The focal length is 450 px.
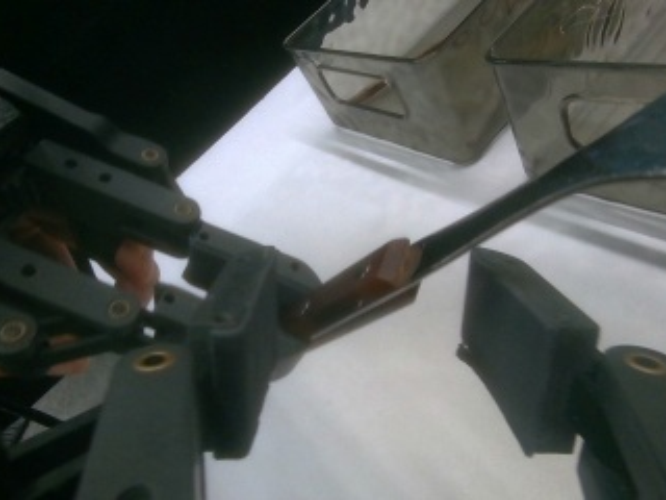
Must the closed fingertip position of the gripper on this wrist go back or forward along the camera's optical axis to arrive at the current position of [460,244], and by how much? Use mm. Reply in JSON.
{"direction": "back", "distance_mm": 26}

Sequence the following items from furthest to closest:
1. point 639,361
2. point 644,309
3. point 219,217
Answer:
point 219,217 → point 644,309 → point 639,361

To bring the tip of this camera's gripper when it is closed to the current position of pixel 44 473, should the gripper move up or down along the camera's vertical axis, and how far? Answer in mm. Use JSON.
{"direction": "down", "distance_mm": 25}

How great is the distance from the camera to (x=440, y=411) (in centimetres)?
19.1

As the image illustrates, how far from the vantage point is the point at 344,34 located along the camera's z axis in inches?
13.99

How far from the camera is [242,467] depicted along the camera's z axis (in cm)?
22.2

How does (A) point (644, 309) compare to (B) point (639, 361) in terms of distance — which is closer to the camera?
(B) point (639, 361)

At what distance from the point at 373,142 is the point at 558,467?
24.1 cm

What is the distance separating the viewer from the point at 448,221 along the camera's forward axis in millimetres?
252

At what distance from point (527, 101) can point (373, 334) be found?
0.427 feet

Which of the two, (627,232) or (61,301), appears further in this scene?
(627,232)

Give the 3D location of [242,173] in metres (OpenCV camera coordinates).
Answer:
(-0.082, -0.069, 0.408)

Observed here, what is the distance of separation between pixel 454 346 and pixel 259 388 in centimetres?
14.5

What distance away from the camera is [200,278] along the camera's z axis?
0.133 m

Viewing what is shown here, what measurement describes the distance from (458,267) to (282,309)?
129 millimetres

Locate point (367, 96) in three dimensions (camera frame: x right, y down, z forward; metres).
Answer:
(0.028, -0.123, 0.364)

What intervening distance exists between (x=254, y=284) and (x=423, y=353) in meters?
0.147

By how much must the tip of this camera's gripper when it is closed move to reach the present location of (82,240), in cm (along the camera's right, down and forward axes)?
(-9.0, -1.0, 3.4)

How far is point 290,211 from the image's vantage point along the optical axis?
33.6 centimetres

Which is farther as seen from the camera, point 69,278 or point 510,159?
point 510,159

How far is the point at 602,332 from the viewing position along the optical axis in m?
0.178

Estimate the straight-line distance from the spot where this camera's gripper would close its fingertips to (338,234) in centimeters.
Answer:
18.2

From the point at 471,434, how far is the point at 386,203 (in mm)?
152

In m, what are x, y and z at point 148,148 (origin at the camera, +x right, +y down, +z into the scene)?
(-0.056, -0.031, 0.138)

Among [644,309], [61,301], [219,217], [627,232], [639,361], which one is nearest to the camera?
[639,361]

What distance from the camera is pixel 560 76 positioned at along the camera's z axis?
17.2cm

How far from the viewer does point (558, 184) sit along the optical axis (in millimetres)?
74
